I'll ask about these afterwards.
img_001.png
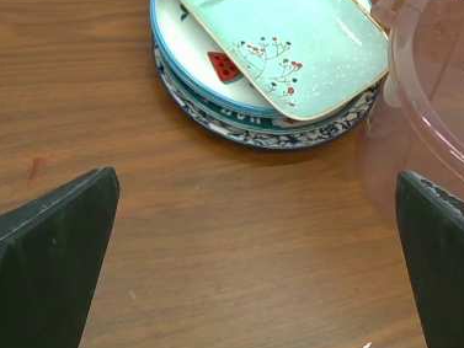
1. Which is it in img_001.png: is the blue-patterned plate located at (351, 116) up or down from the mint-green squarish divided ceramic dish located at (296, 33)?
Down.
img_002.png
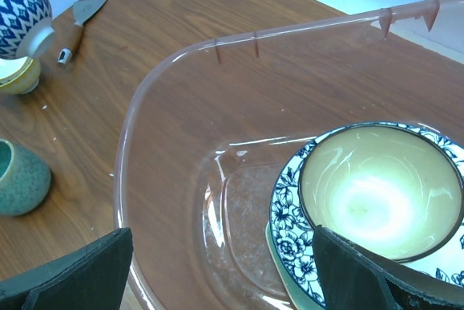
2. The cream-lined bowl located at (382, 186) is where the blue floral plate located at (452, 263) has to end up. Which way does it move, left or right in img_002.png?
Left.
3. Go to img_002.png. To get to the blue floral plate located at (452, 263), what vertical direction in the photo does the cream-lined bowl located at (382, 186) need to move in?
Down.
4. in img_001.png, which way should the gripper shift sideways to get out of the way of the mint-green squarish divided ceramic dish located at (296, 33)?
Left.
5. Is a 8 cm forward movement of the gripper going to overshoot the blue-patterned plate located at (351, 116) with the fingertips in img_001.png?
No.
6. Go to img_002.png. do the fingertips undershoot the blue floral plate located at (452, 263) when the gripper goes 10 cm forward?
No.
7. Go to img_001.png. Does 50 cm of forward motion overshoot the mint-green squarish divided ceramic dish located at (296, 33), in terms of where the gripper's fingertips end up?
Yes.
